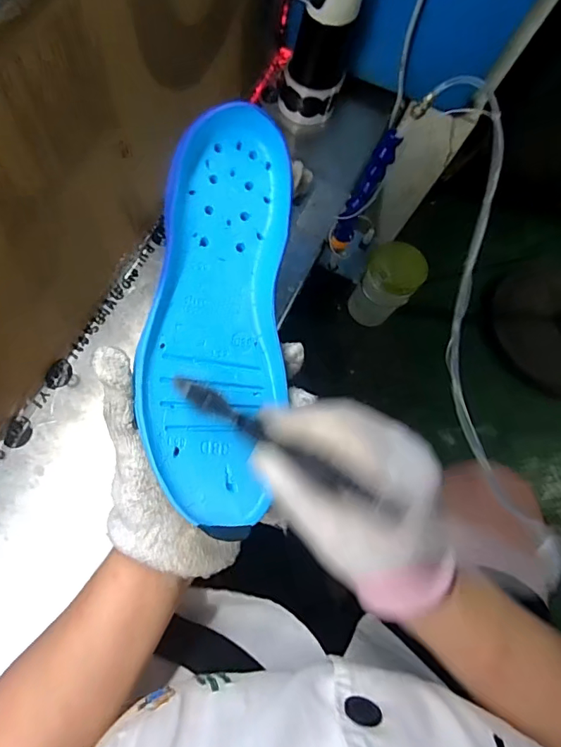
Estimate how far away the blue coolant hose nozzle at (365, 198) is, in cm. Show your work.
Edges: (396, 132), (333, 250)
True size ≈ 15.9 cm
Size in pixels = sqrt((396 - 333)^2 + (250 - 132)^2) = 134 px
Focal length ≈ 470 px
Distance = focal length * true size / size in pixels = 470 * 15.9 / 134 = 55.8 cm
